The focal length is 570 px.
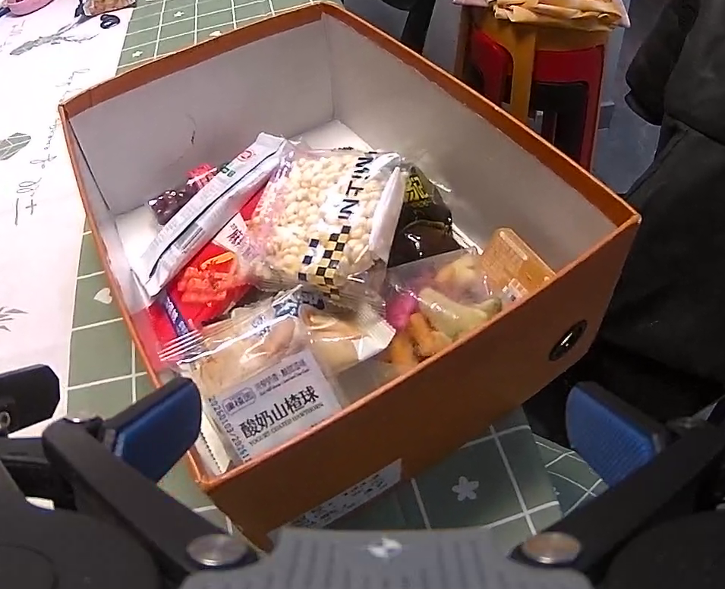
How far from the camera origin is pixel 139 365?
13.45 inches

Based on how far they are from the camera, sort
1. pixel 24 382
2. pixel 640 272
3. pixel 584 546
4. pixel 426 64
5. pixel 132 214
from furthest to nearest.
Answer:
pixel 640 272
pixel 132 214
pixel 426 64
pixel 24 382
pixel 584 546

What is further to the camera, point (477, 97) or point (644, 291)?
point (644, 291)

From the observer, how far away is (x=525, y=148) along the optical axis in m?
0.280

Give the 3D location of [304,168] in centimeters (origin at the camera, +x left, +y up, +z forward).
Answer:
(3.3, 7.1, 31.5)

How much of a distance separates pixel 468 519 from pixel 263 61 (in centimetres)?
34.3

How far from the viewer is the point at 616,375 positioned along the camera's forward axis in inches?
27.38

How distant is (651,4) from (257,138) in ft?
8.706

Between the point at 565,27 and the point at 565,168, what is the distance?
817 millimetres

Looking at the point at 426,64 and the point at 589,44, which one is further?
the point at 589,44

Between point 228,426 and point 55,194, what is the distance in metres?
0.331

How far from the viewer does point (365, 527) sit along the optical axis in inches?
10.81

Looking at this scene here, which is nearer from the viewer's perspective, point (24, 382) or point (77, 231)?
point (24, 382)

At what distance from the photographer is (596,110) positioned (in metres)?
1.123

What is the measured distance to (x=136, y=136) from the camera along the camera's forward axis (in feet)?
1.255

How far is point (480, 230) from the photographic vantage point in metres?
0.362

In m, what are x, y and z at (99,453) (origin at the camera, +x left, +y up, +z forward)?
(0.041, -0.025, 0.080)

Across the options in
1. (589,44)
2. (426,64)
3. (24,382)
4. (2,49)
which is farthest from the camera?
(589,44)

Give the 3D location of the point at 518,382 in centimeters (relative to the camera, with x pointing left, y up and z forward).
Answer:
(-7.6, -4.5, 27.2)

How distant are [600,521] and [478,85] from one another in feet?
3.856

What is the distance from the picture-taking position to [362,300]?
29.3 centimetres

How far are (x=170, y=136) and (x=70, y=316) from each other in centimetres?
15.3

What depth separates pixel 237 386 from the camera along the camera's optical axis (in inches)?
9.92
